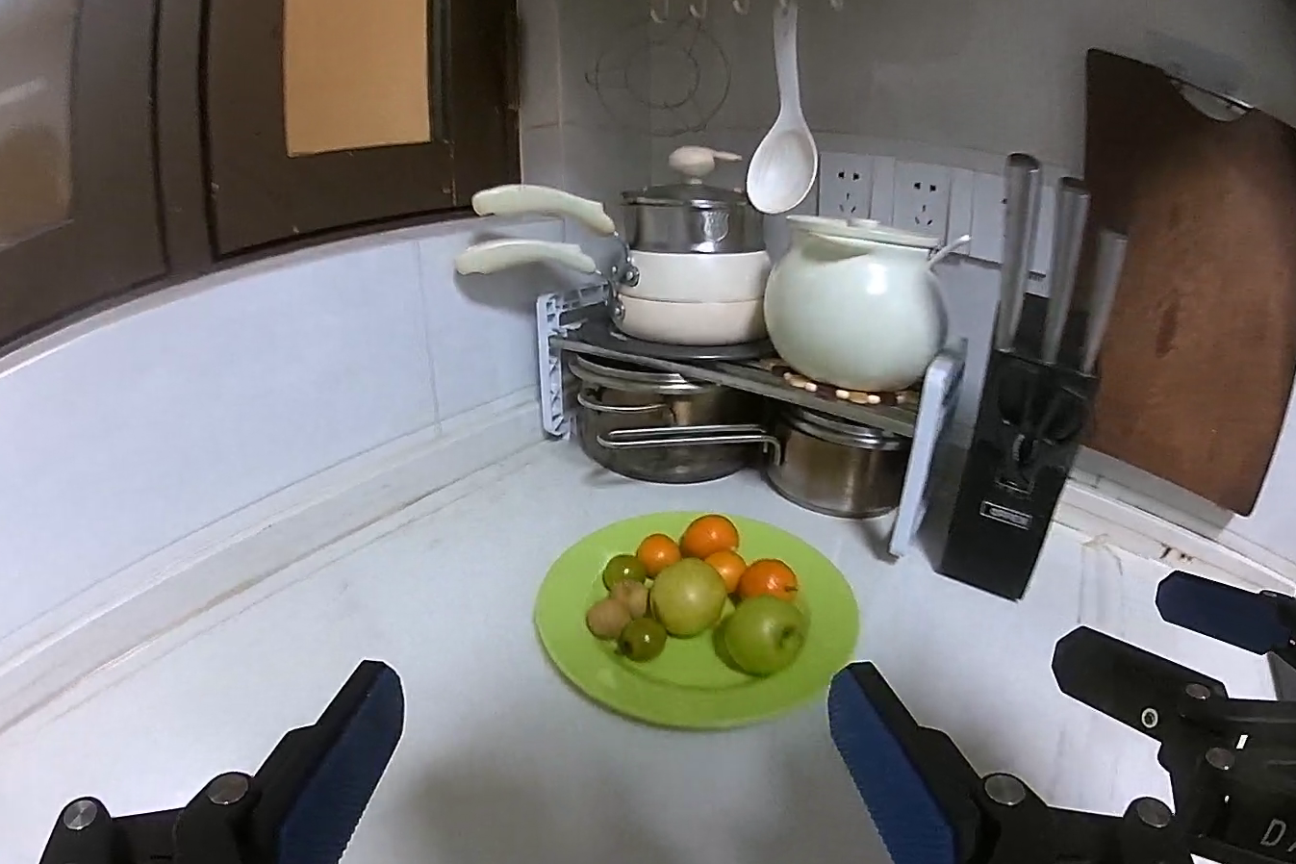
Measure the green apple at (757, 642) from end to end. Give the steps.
True size ≈ 5.0 cm
Edges: (738, 666), (791, 603)
Size in pixels = √((791 - 738)² + (666 - 603)²) = 82 px
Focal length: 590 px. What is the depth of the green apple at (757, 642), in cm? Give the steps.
Distance = focal length × true size / size in pixels = 590 × 5.0 / 82 = 36.0 cm
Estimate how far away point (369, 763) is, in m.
0.089
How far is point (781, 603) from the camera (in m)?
0.352
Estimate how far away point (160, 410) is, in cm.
35.4
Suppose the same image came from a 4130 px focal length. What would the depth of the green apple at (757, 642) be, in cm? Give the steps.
Distance = focal length × true size / size in pixels = 4130 × 5.0 / 82 = 251.8 cm
